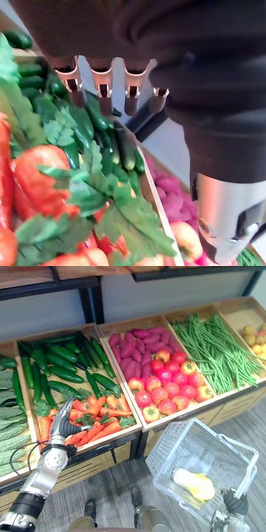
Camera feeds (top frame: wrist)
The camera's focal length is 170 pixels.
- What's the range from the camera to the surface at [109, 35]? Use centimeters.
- It's about 6.8 centimeters away.
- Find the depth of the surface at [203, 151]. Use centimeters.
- The depth is 6.4 centimeters.
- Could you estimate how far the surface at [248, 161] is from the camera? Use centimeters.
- The surface at [248, 161] sits about 5.9 centimeters away.
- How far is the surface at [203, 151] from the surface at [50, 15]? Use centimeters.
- Around 7.7 centimeters, point to point.
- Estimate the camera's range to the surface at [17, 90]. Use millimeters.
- The surface at [17, 90] sits about 161 millimeters away.
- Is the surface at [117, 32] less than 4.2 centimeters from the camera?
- no
